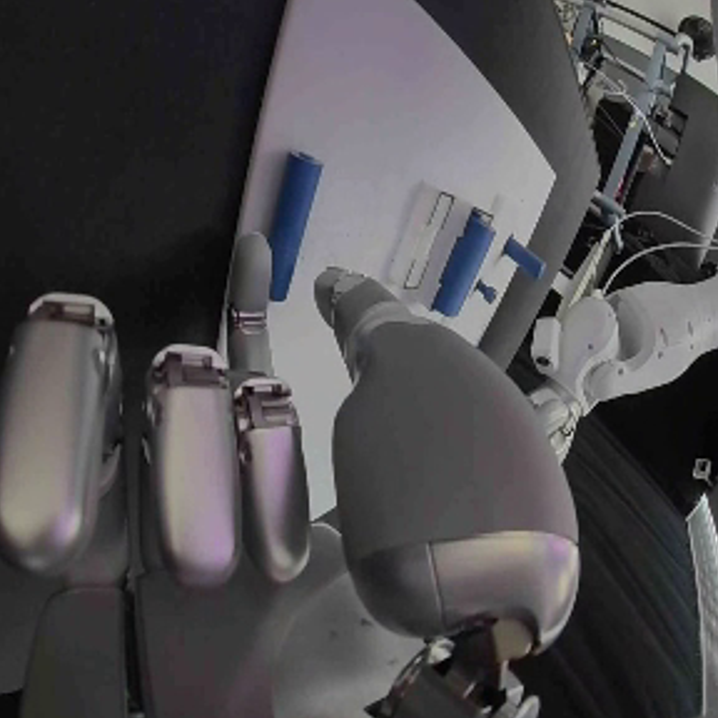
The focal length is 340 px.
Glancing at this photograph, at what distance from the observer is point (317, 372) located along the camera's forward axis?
0.212 metres

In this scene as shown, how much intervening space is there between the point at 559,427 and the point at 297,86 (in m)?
0.439

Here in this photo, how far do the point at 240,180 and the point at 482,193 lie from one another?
202 millimetres

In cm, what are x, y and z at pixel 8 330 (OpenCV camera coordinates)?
(-12.4, -0.6, 7.7)

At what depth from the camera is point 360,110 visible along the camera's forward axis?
13.4cm

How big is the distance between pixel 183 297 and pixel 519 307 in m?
0.549

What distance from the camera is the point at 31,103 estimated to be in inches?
2.07

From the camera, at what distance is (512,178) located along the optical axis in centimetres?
27.5

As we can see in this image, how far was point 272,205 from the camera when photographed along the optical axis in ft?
0.420

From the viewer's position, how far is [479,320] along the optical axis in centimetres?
39.0

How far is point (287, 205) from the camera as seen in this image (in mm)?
121

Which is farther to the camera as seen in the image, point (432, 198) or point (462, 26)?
point (432, 198)

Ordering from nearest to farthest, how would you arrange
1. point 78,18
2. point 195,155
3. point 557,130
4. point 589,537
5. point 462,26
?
1. point 78,18
2. point 195,155
3. point 462,26
4. point 557,130
5. point 589,537

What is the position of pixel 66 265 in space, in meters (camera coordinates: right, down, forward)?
(-0.099, -0.025, 0.084)

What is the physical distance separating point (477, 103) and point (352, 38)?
11.6cm

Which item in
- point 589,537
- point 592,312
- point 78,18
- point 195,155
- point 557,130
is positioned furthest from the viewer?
point 589,537

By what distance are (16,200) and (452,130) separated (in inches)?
8.56

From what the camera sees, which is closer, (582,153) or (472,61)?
(472,61)

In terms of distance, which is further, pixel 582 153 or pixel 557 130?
pixel 582 153

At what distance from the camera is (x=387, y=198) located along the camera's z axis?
17.7 cm

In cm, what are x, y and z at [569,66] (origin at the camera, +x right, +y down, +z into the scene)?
(23.1, -23.5, 26.5)

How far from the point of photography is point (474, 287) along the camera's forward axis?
318 mm

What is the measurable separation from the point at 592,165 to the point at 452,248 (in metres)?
0.501
